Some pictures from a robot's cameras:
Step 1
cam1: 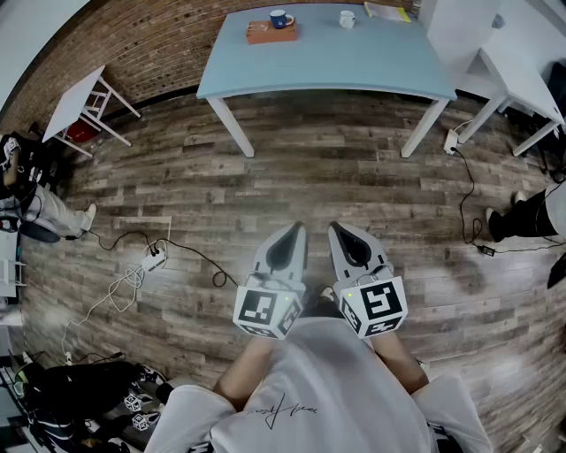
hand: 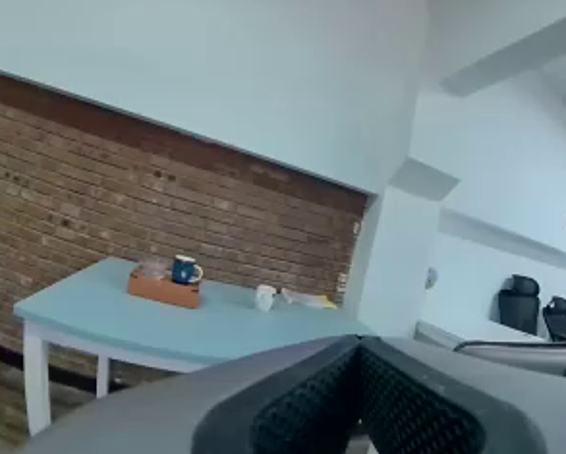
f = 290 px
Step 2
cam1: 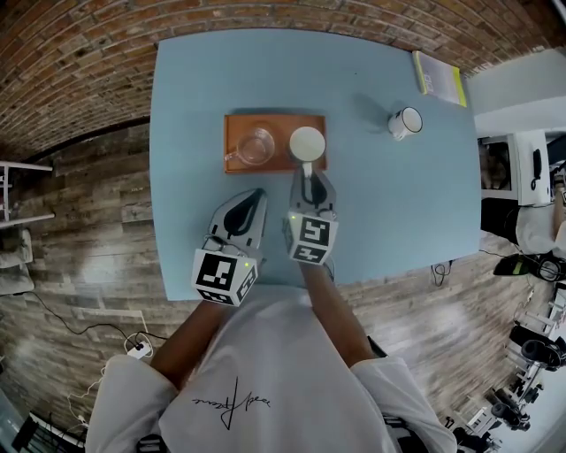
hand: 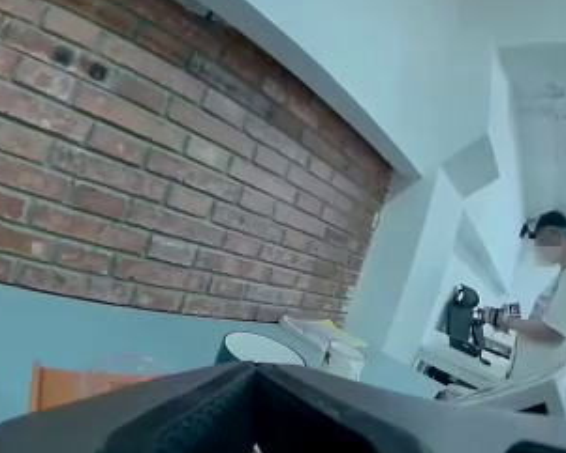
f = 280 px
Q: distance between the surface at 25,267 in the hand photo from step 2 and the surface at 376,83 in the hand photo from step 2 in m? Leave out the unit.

0.95

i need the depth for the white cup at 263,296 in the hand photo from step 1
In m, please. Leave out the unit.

1.19

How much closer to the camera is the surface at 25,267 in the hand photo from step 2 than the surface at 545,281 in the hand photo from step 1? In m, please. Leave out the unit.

1.74

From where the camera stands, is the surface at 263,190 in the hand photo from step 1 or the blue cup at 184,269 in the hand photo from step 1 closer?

blue cup at 184,269 in the hand photo from step 1

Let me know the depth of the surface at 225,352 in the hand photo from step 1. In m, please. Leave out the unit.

0.78

